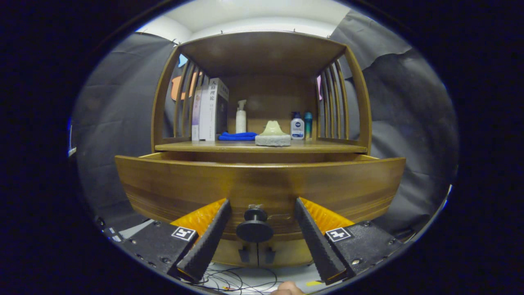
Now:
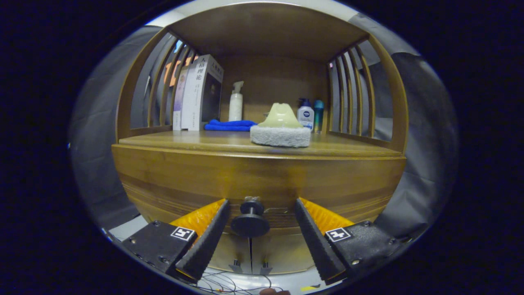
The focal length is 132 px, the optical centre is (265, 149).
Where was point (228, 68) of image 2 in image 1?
[233, 88]
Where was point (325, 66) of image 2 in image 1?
[313, 81]
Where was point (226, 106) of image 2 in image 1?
[233, 121]
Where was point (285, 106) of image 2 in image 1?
[275, 123]
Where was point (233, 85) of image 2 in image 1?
[238, 103]
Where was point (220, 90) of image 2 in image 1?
[227, 107]
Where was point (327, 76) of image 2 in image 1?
[314, 90]
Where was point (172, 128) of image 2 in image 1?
[192, 139]
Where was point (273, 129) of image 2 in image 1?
[268, 137]
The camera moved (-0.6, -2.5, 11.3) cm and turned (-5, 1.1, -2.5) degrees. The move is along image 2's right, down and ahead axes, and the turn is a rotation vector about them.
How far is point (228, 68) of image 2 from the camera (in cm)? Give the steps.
In image 1: (233, 88)
Lens distortion: too large to triangulate
Depth by eye ≈ 41.1 cm
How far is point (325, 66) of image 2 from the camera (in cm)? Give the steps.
In image 1: (313, 81)
Lens distortion: too large to triangulate
Depth by eye ≈ 40.8 cm
